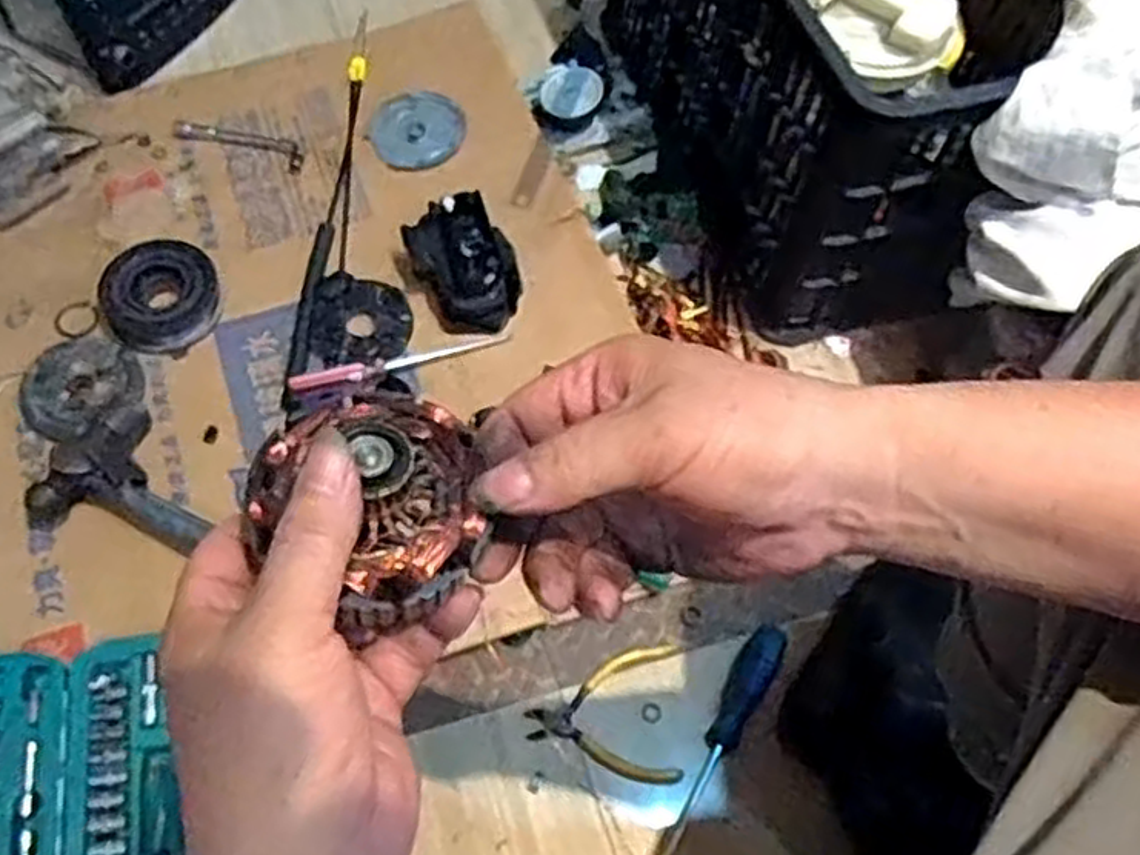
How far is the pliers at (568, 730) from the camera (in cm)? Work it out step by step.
Edges: (527, 738), (680, 650)
True span across the view ≈ 13.2 cm
Apparent span = √((680 - 527)² + (738 - 650)²) = 177 px
Focal length ≈ 990 px
Depth = focal length · true span / apparent span = 990 · 13.2 / 177 = 73.8 cm
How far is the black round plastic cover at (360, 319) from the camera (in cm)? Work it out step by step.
Edges: (309, 319), (414, 319)
True span across the view ≈ 9.5 cm
Apparent span = 414 - 309 = 105 px
Depth = focal length · true span / apparent span = 990 · 9.5 / 105 = 89.6 cm
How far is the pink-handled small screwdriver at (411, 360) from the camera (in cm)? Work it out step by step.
Edges: (286, 386), (504, 342)
True span across the view ≈ 19.4 cm
Apparent span = √((504 - 286)² + (386 - 342)²) = 222 px
Depth = focal length · true span / apparent span = 990 · 19.4 / 222 = 86.5 cm
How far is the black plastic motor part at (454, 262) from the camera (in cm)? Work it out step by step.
Edges: (429, 203), (502, 330)
True span across the view ≈ 13.3 cm
Apparent span = √((502 - 429)² + (330 - 203)²) = 146 px
Depth = focal length · true span / apparent span = 990 · 13.3 / 146 = 90.2 cm
